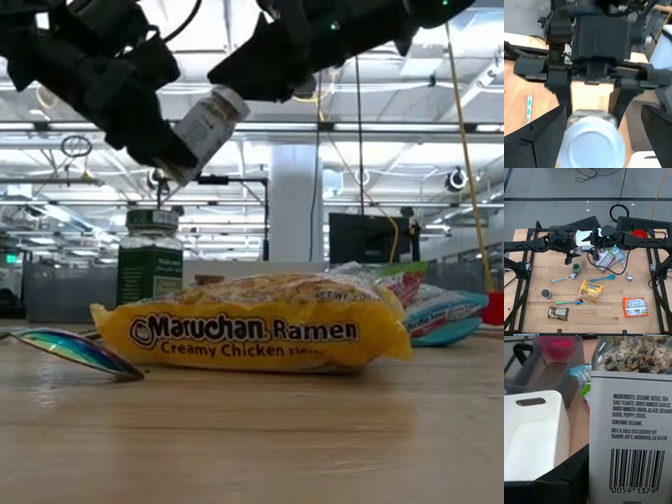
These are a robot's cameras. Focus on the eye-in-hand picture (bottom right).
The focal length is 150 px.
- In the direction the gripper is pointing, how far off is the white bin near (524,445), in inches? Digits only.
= 6.8
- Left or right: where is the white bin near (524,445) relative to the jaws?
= left
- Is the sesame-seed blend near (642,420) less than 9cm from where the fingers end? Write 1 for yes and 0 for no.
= 1
